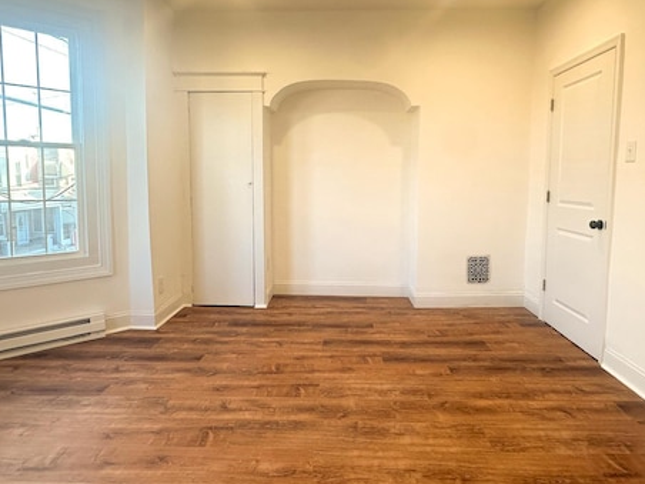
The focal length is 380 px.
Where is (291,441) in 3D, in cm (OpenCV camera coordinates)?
(-13, 92, 184)

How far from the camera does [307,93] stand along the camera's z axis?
12.4 ft

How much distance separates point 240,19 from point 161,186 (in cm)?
164

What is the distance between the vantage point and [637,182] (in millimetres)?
2129

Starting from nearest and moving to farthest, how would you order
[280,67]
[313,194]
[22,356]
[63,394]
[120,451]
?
[120,451], [63,394], [22,356], [280,67], [313,194]

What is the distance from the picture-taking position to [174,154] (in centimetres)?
344

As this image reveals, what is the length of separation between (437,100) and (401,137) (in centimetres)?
58

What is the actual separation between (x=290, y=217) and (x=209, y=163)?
3.19 feet

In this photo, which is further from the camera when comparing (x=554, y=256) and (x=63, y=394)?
(x=554, y=256)

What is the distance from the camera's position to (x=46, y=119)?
2.77 meters

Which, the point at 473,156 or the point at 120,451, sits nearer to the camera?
the point at 120,451

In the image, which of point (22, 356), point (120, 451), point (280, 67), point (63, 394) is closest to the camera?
point (120, 451)

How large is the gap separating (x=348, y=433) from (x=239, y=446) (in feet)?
1.67

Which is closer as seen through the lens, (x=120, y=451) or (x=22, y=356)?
(x=120, y=451)

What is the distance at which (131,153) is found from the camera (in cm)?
304

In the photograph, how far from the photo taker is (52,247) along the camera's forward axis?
115 inches

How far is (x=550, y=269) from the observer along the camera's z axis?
3.12m

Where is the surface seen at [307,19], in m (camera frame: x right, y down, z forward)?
(-0.12, -2.00, 3.27)

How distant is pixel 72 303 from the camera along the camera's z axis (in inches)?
118

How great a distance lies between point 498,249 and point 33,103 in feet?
12.9

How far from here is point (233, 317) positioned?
3494 mm

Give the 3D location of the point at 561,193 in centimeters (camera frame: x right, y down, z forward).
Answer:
(192, -40, 291)

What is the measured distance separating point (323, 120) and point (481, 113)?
5.05ft
